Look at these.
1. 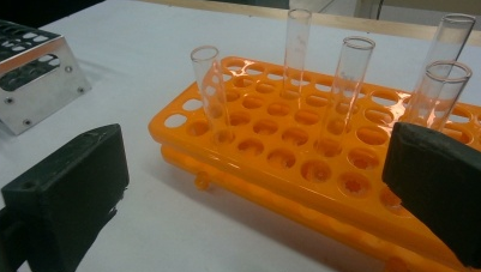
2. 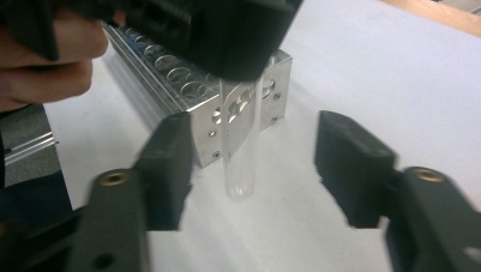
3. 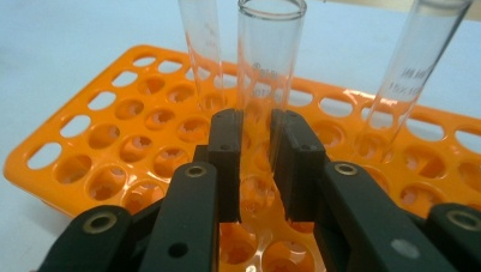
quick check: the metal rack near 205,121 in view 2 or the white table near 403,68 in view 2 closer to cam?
metal rack
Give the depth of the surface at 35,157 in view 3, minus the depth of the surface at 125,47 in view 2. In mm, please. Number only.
-114
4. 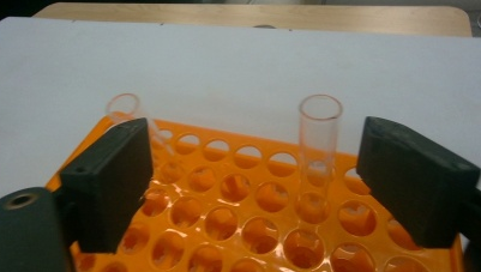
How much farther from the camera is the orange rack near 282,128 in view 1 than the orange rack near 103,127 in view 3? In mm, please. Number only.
36
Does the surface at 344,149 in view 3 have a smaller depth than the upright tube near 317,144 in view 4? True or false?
false
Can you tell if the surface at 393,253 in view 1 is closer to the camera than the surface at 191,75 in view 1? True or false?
true
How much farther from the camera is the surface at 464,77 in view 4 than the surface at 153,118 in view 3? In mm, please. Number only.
85
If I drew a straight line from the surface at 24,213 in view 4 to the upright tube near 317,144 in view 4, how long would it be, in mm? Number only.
91
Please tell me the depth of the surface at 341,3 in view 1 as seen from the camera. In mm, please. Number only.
2322
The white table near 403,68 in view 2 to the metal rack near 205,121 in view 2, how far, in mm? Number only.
253
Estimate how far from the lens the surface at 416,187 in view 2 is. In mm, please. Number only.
66
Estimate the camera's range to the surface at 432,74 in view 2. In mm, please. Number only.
299
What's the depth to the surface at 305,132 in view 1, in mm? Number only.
180
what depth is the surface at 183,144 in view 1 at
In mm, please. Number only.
187
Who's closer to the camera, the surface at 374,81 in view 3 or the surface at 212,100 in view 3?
surface at 212,100 in view 3
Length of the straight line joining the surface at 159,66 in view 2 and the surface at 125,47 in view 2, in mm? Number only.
75
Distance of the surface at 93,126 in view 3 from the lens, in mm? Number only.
147
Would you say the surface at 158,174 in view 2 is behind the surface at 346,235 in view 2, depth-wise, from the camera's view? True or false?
false
